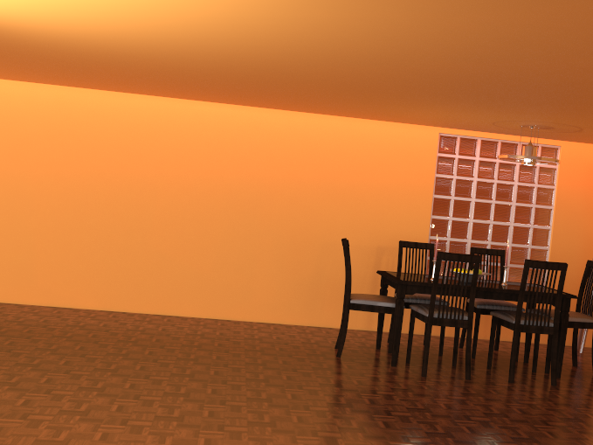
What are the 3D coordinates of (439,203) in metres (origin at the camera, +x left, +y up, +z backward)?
(-1.22, 0.16, -6.53)

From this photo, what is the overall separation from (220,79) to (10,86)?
2.36m

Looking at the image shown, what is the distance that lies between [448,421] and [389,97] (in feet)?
6.45

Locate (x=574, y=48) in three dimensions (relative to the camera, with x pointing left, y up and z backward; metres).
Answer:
(-1.06, 0.66, -2.92)

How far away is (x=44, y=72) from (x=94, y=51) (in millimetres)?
1202

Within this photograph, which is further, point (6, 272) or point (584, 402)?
point (6, 272)

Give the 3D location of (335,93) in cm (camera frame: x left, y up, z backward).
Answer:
(-24, 80, -480)

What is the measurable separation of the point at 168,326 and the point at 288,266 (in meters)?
1.14

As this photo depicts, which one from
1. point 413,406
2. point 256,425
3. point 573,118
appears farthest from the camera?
point 573,118

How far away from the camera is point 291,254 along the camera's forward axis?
6.43 metres

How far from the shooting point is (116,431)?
3285mm

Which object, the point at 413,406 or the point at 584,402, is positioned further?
the point at 584,402

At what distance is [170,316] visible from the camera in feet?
20.9

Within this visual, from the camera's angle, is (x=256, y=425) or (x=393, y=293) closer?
(x=256, y=425)

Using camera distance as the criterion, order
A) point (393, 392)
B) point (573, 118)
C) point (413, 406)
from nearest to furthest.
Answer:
point (413, 406) < point (393, 392) < point (573, 118)

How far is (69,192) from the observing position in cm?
628

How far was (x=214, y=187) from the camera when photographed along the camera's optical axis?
636 centimetres

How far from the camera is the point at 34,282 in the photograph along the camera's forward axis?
6.29 metres

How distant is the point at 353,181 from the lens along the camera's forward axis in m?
6.45

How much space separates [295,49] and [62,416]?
1922 millimetres

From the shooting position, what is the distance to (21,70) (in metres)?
5.19

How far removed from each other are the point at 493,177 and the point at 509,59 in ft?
11.2

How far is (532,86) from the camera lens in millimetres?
3839
